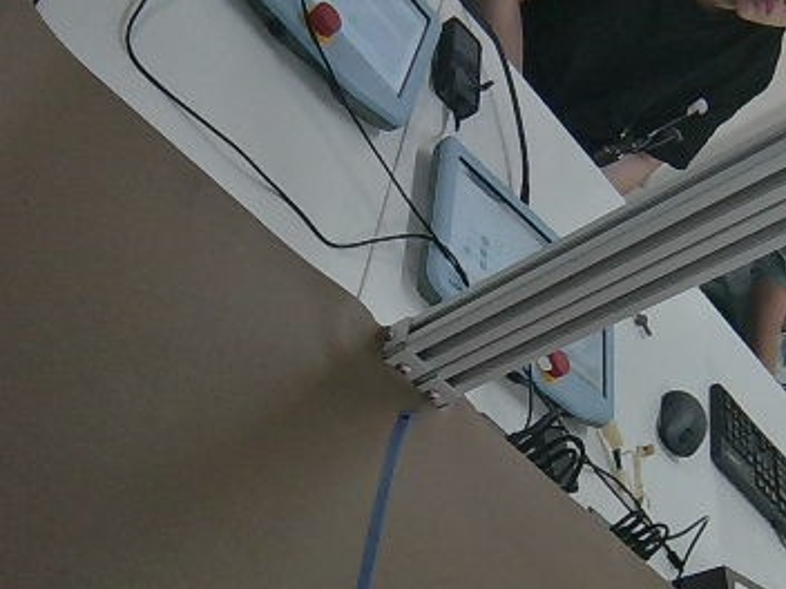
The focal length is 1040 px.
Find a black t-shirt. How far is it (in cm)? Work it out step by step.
Position in the image: (626, 54)
Endpoints: (525, 39), (780, 39)
Size in pixels = 780 - 525 = 255 px
Real size ≈ 41.7 cm
Distance = focal length × real size / size in pixels = 1040 × 41.7 / 255 = 170.1 cm
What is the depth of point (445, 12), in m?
1.209
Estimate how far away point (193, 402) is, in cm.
59.1
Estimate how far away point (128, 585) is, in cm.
51.9
